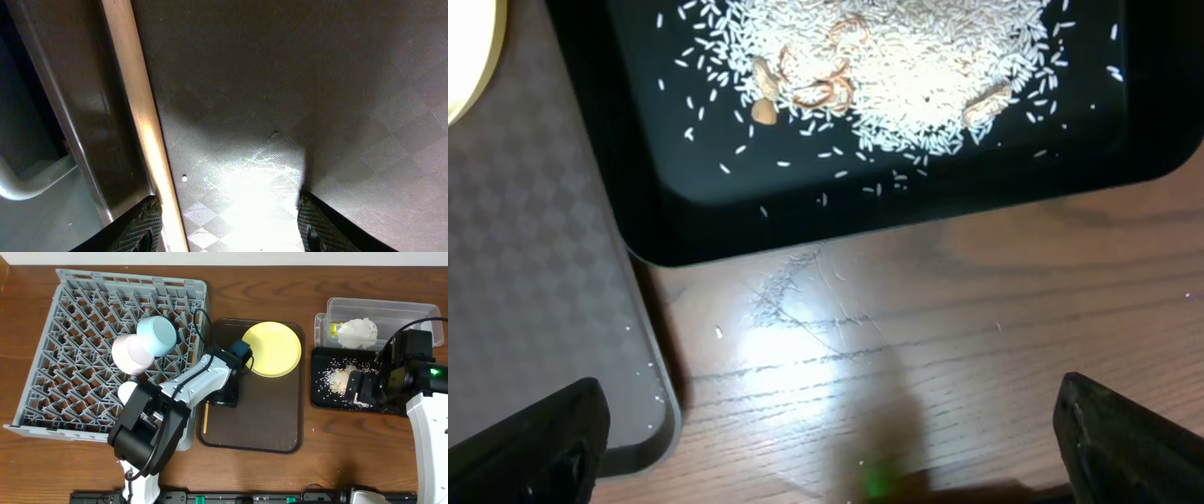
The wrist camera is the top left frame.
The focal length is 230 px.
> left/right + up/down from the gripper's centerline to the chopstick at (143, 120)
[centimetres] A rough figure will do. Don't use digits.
Three centimetres left, then four centimetres up.
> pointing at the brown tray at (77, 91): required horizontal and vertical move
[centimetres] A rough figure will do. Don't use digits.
Four centimetres left, then five centimetres up.
